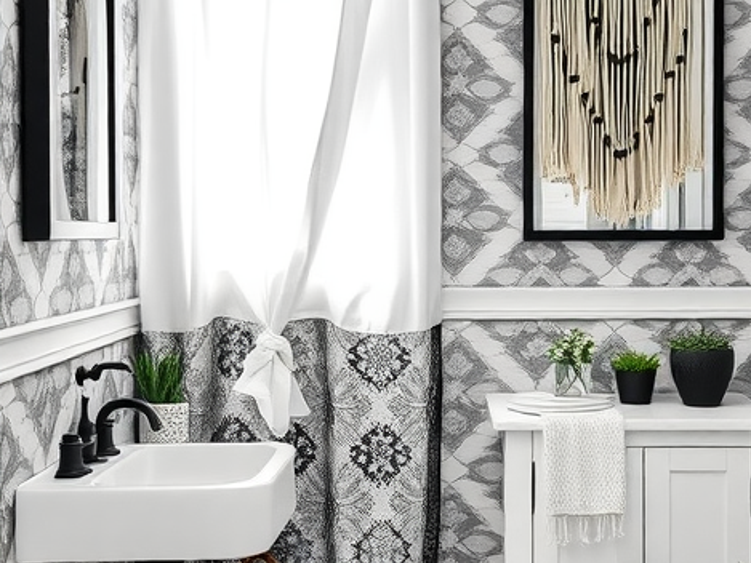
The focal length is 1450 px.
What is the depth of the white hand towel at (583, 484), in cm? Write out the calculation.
Endpoints: (584, 413), (583, 544)
Physical size: about 27.8 cm
Apparent size = sqrt((584 - 583)^2 + (544 - 413)^2) = 131 px
Distance from the camera = focal length * physical size / apparent size = 1450 * 27.8 / 131 = 307.7 cm
